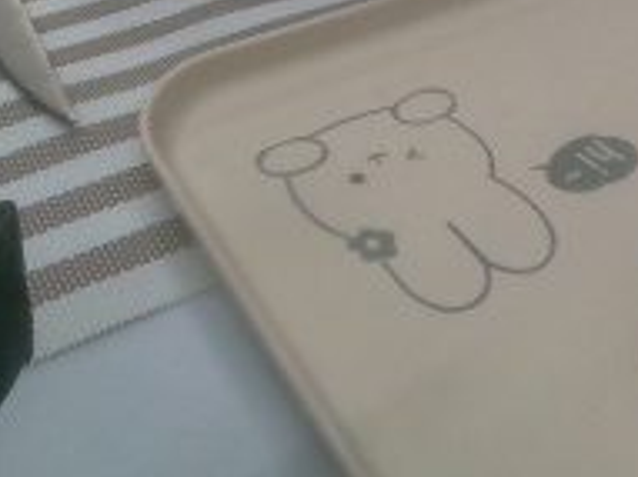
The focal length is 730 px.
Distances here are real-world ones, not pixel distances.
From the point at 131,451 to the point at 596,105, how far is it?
6.75 inches

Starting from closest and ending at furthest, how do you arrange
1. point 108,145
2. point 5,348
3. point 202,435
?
1. point 5,348
2. point 202,435
3. point 108,145

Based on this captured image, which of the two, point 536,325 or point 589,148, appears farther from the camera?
point 589,148

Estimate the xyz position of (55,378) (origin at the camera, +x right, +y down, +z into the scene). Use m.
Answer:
(-0.059, 0.031, 0.162)

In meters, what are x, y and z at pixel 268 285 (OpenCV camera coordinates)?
(-0.013, 0.011, 0.179)

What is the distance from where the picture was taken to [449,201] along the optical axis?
0.201m

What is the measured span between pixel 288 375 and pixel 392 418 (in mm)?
24

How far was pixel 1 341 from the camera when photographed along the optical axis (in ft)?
0.273

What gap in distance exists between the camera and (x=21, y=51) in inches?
9.26

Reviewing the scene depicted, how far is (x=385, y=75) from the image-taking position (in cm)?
23.4

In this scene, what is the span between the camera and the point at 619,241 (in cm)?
19.5

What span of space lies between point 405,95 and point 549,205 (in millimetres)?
57

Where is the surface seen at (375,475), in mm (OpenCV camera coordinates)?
(11, 48, 152)

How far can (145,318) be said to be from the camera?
0.173 metres

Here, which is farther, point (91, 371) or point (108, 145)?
point (108, 145)

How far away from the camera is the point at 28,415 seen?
15.6cm

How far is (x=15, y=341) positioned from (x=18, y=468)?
75 millimetres

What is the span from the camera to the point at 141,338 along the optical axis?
0.170 metres

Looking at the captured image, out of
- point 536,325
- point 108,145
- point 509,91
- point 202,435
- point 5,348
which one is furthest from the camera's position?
point 509,91

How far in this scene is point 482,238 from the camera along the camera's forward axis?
0.633 ft

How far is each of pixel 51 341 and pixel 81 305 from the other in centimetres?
1.1

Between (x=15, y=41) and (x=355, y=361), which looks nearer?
(x=355, y=361)

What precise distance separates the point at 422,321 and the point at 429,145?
0.200 ft
